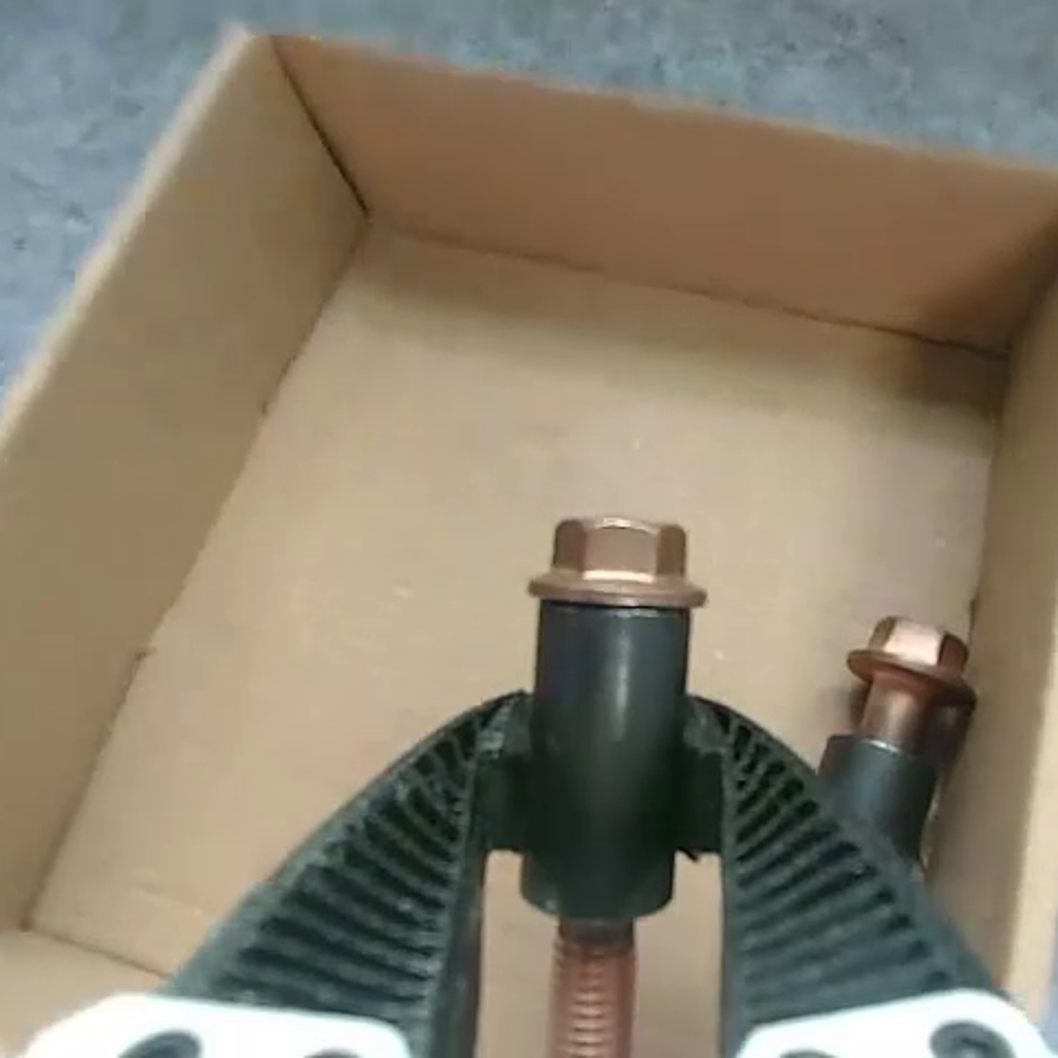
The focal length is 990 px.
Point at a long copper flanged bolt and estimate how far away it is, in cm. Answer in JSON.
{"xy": [920, 699], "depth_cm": 15.8}
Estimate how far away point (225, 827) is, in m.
0.171
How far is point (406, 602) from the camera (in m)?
0.186
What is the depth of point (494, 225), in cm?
20.7
